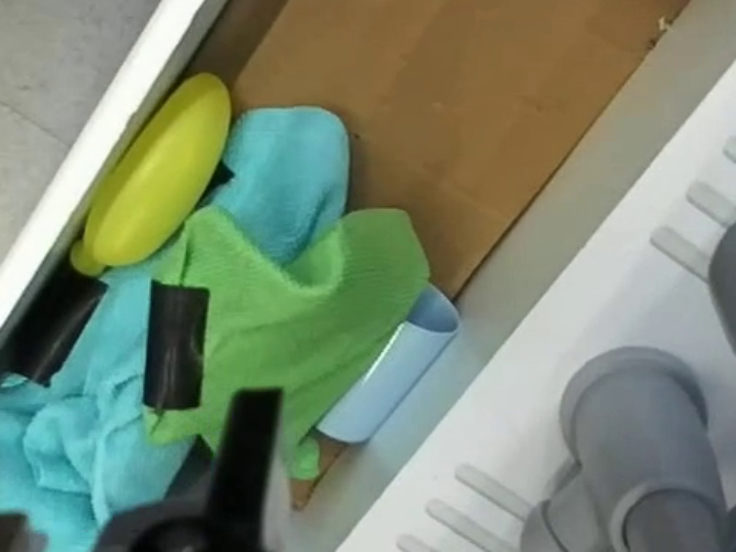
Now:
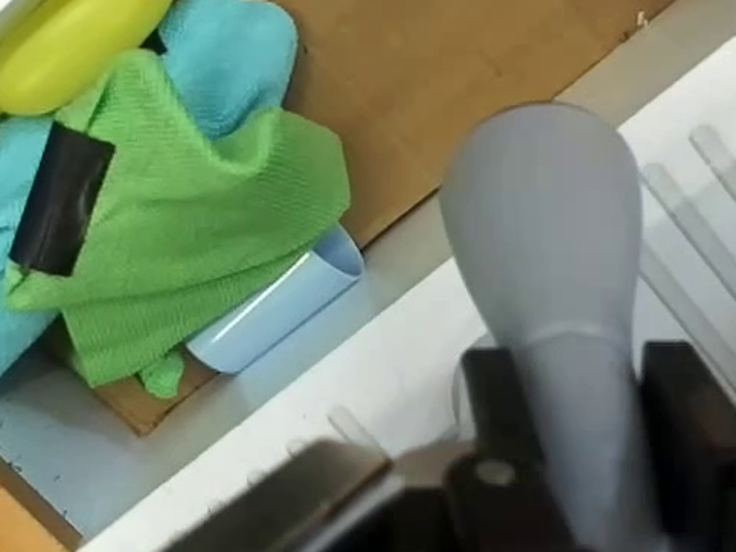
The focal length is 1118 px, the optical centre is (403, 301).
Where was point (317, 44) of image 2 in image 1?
[366, 129]
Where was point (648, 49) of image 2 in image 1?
[672, 59]
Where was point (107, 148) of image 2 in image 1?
[202, 293]
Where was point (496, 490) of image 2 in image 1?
on the gripper
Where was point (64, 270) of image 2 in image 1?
[193, 403]
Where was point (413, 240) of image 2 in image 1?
[502, 283]
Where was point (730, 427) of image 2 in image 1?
on the gripper
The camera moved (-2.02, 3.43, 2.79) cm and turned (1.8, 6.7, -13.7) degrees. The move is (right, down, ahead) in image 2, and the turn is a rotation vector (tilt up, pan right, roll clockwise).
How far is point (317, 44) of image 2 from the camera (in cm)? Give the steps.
In image 1: (366, 129)
Lens distortion: small
Without the rotation = (366, 129) rotated by (-1.8, -6.7, 13.7) degrees = (274, 144)
Disparity in y = 144 − 44 = 100 px
Pixels from centre = 144 − 301 = -157 px
Depth = (focal length × move down − pixels from centre × move ahead) / disparity = (1118 × 3.43 − (-157) × 2.79) / 100 = (3834.74 − (-438.03)) / 100 = 4272.77 / 100 = 42.7 cm
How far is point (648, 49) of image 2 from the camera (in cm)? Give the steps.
In image 1: (672, 59)
Lens distortion: small
Without the rotation = (672, 59) rotated by (-1.8, -6.7, 13.7) degrees = (581, 154)
Disparity in y = 154 − 49 = 105 px
Pixels from centre = 154 − 301 = -147 px
Depth = (focal length × move down − pixels from centre × move ahead) / disparity = (1118 × 3.43 − (-147) × 2.79) / 105 = (3834.74 − (-410.13)) / 105 = 4244.87 / 105 = 40.4 cm
